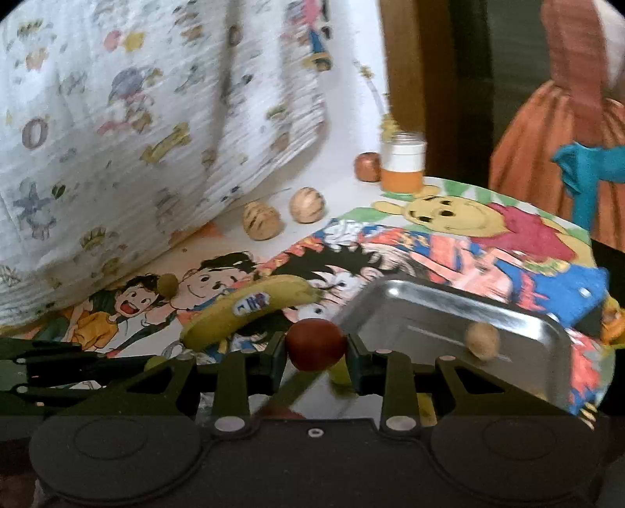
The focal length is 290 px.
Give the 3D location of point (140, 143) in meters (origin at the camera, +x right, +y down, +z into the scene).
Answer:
(-0.205, -0.148, 0.274)

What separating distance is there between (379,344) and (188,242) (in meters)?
0.301

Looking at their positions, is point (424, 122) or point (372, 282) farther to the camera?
point (424, 122)

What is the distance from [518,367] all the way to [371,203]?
1.169ft

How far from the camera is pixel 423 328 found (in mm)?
235

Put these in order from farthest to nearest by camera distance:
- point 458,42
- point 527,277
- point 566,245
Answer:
point 458,42, point 566,245, point 527,277

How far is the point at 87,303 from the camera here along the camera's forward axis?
0.294 metres

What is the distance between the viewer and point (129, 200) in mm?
290

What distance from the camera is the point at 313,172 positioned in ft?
1.732

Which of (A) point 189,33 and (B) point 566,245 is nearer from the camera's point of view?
(A) point 189,33

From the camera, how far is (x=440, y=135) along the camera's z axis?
0.552 metres

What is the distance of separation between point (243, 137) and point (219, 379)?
0.386 m

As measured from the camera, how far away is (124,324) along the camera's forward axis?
0.895ft

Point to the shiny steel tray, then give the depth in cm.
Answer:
(430, 309), 25.3 cm

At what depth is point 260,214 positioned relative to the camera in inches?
14.68

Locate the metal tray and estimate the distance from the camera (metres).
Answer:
(449, 309), 0.245 metres

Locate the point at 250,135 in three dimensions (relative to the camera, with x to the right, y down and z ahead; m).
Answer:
(-0.094, -0.193, 0.384)

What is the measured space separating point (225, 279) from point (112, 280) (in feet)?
0.520

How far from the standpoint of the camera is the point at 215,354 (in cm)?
23.4
